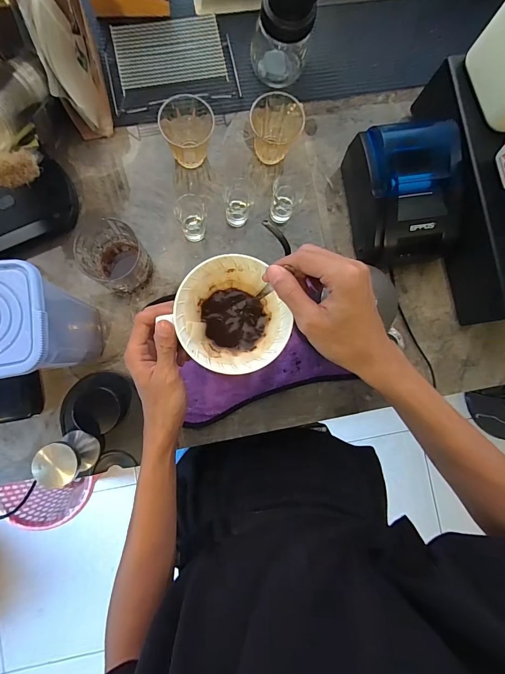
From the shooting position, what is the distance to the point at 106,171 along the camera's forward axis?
1.655ft

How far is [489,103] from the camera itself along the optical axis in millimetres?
426

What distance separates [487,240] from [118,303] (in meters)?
0.52

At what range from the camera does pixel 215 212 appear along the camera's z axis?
20.27 inches

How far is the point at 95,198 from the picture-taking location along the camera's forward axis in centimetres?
50.0

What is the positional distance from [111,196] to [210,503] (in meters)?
0.47

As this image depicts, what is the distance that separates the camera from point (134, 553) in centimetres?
33.1

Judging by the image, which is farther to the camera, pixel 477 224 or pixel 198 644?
pixel 477 224

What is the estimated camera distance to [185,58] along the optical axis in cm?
49.0

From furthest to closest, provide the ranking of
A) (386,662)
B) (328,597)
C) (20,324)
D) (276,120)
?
(276,120) > (20,324) > (328,597) > (386,662)

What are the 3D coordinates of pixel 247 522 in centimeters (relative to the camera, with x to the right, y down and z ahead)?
(-0.7, 21.5, 38.7)

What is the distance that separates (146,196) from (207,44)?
0.23 m

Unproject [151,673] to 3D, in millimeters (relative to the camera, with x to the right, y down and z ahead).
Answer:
(-73, 240, 233)

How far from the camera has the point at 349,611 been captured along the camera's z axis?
255 mm

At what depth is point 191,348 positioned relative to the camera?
0.32 m

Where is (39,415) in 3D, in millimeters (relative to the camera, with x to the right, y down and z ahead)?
(-309, 113, 468)

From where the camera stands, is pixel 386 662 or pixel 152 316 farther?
pixel 152 316

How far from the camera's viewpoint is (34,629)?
4.254 feet

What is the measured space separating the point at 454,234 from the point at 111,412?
1.748 feet

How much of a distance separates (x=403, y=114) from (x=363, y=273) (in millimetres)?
456

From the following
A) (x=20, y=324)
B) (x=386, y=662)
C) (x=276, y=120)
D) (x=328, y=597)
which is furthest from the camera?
(x=276, y=120)

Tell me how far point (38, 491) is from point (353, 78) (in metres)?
1.44
